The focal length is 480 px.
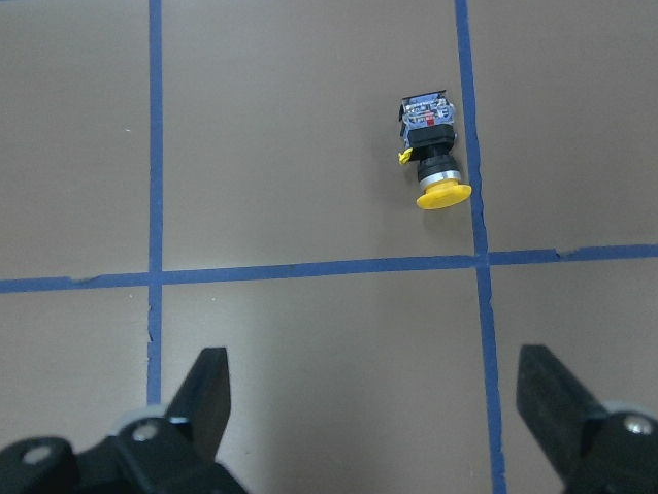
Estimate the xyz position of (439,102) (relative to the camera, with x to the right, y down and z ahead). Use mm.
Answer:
(77, -101, 335)

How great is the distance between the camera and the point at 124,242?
0.361 meters

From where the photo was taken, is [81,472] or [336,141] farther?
[336,141]

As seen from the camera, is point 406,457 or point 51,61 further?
point 51,61

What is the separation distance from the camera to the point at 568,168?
0.355 metres

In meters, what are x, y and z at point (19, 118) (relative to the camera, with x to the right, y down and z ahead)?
(-0.240, -0.100, 0.376)

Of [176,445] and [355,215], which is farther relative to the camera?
[355,215]

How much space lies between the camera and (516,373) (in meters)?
0.338

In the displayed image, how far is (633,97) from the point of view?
35.9 cm

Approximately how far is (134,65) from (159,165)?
0.084m

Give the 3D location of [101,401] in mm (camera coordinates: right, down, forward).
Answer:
(-163, 111, 347)

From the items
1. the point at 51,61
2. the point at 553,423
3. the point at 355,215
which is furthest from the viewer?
the point at 51,61

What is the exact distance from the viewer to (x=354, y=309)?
34.8 centimetres

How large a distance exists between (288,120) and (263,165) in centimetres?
4.0

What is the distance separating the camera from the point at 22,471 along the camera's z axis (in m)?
0.089

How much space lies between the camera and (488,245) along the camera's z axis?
35.0 centimetres

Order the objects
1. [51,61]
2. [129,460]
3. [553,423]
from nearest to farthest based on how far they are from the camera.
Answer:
[129,460] → [553,423] → [51,61]

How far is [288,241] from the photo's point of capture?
0.356m

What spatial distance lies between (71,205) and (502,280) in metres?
0.325

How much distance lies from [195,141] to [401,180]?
15.9 centimetres

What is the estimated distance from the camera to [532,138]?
0.359m

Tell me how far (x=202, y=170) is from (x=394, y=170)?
14.4 cm

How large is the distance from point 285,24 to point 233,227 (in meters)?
0.165
